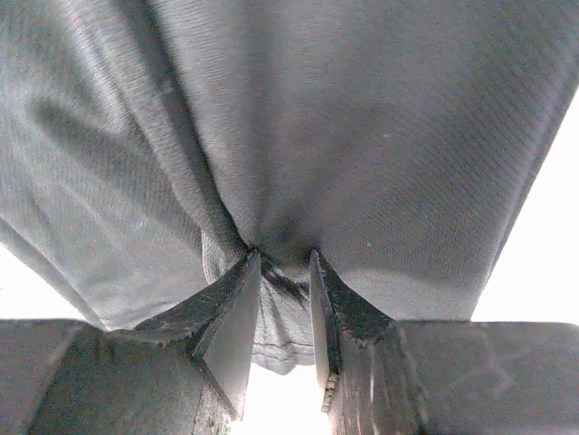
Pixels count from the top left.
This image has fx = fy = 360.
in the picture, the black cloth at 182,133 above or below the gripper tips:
above
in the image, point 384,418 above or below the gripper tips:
below
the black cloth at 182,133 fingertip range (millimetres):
67
